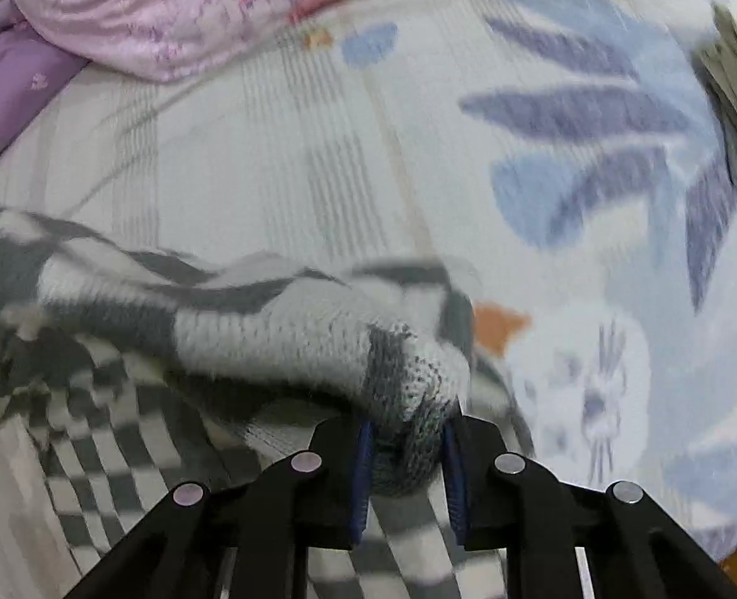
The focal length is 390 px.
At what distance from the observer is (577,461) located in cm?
25.3

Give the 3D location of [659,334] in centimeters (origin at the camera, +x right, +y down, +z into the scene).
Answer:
(23.6, 2.9, 25.0)

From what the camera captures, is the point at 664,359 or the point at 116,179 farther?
the point at 116,179

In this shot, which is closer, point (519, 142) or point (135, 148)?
point (519, 142)

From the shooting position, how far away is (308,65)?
33.6 centimetres

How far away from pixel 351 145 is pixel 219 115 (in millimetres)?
150

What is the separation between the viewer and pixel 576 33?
29.5 centimetres

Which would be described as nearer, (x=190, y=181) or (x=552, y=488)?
(x=552, y=488)

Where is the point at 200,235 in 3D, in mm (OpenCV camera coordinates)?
(-151, -56, 321)

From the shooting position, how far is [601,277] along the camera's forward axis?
0.263 m

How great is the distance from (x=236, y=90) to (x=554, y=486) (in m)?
0.414

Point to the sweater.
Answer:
(182, 317)

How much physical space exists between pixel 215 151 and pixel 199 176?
0.093 ft

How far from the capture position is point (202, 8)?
1.032ft

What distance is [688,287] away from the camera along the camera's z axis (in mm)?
248

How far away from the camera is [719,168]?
249 millimetres

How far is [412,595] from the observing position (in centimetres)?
24.8

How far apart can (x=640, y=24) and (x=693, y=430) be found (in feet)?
1.469
